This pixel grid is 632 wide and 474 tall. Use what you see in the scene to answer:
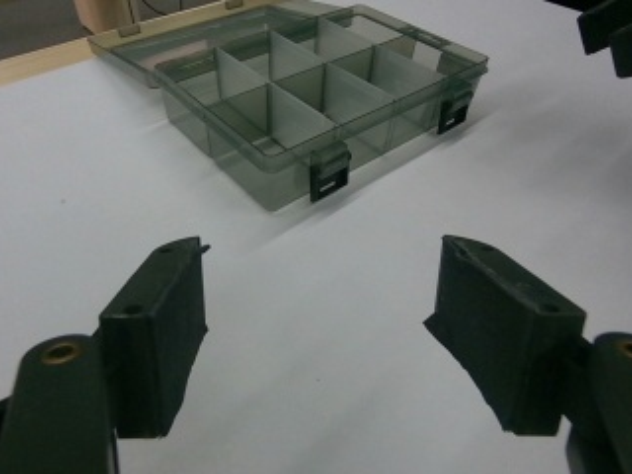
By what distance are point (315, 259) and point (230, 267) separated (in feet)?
0.147

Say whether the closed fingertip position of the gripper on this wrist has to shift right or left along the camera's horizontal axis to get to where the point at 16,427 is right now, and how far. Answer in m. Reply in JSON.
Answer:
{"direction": "left", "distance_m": 0.039}

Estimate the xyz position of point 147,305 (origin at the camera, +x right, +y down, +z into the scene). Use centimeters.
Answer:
(-2.8, 1.1, 7.0)

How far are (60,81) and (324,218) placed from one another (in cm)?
25.4

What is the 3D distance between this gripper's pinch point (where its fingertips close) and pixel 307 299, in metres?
0.100

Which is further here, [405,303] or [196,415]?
[405,303]

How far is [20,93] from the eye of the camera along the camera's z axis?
1.034 feet

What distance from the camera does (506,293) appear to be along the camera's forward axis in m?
0.078

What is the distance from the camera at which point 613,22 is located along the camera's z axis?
0.243m

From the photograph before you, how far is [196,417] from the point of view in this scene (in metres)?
0.167

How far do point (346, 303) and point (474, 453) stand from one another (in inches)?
3.18

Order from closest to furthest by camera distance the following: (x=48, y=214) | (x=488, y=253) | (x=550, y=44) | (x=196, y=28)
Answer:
(x=488, y=253) < (x=48, y=214) < (x=196, y=28) < (x=550, y=44)

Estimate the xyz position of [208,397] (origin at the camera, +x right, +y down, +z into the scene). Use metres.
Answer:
(-0.044, 0.066, 0.173)

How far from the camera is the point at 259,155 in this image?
0.217m

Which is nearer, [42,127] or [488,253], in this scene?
[488,253]

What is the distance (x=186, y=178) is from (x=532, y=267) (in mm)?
205

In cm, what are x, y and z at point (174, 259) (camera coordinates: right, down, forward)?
(-2.9, 0.5, 8.7)

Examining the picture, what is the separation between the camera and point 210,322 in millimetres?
196

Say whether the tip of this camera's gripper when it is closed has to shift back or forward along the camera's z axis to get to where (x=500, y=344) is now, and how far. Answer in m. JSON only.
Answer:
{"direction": "back", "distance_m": 0.033}

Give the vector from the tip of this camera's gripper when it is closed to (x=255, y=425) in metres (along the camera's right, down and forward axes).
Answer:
(-0.027, 0.068, 0.054)

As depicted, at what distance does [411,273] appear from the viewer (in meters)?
0.227

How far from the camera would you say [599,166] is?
30.6 centimetres

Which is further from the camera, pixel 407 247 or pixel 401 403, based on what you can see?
pixel 407 247

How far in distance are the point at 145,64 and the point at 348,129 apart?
207 mm

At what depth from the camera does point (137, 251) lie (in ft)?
0.724

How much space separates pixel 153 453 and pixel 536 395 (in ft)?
0.457

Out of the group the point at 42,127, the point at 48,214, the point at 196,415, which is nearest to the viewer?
the point at 196,415
